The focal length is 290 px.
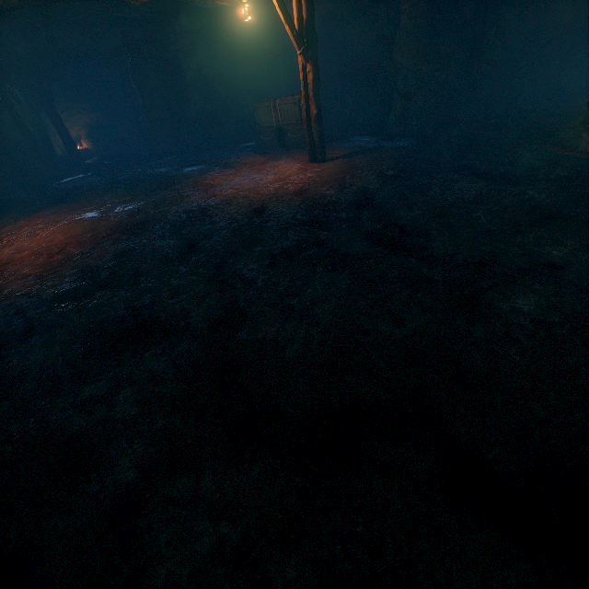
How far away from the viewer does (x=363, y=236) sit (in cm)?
500

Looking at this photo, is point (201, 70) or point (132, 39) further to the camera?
point (201, 70)

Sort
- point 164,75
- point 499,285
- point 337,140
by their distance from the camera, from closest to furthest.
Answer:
point 499,285 < point 337,140 < point 164,75

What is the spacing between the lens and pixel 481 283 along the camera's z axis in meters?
3.46

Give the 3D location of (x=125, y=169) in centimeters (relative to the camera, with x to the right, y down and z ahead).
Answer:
(-788, -582, 1375)

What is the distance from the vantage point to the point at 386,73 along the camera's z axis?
11.8 metres

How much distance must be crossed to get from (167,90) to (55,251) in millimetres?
11641

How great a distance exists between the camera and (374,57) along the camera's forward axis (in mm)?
11828

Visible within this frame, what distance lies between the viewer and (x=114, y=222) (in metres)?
7.26

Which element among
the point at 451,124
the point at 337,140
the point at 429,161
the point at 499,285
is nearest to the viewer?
the point at 499,285

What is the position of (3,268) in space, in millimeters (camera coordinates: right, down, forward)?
(-5981, -539, 6047)

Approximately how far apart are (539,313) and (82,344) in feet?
16.6

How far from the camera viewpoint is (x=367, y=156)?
9188 mm

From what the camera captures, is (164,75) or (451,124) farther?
(164,75)

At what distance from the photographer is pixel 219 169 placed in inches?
430

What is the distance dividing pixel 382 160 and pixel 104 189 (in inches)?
371

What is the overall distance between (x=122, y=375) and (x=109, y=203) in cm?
778

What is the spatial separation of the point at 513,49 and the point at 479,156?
23.8 ft

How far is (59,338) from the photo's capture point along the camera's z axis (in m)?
3.74

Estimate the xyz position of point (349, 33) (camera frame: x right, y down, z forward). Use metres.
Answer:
(2.22, -10.58, 11.95)

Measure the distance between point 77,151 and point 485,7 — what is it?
20370 millimetres

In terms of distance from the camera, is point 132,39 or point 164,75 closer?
point 132,39

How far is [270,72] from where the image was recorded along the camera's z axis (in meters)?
14.5
